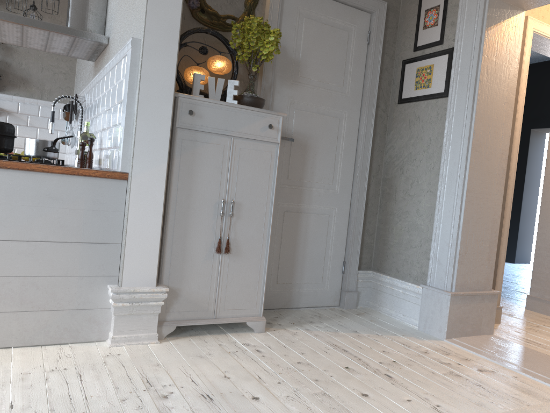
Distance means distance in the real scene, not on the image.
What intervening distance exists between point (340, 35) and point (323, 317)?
199 cm

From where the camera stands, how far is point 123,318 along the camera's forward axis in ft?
7.74

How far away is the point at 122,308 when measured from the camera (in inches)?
92.2

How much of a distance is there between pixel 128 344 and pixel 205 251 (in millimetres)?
603

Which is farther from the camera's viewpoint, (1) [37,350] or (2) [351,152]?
(2) [351,152]

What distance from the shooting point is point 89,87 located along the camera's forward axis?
3.68 metres

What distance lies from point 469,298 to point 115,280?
2.17 m

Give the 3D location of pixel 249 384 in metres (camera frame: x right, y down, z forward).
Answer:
(-0.20, 0.77, 2.06)

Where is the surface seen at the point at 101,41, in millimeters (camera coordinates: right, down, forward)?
(-1325, -1126, 3243)

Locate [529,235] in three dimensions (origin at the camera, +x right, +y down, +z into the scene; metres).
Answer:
(3.92, 0.49, 7.98)

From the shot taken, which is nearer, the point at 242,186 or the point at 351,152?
the point at 242,186

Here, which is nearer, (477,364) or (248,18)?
(477,364)

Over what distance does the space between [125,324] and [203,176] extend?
33.3 inches

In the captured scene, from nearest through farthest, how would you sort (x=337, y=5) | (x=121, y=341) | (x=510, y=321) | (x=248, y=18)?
(x=121, y=341), (x=248, y=18), (x=337, y=5), (x=510, y=321)

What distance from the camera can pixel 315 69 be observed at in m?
3.31

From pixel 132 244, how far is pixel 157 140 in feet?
1.75

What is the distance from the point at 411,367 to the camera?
247 cm

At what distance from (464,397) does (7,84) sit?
514cm

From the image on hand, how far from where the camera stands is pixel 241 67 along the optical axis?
10.0 ft

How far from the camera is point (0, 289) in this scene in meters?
2.14

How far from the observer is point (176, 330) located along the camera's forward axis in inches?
105

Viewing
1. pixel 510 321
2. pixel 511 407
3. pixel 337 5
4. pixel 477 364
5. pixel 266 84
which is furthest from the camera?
pixel 510 321

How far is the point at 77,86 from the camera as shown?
5003 mm
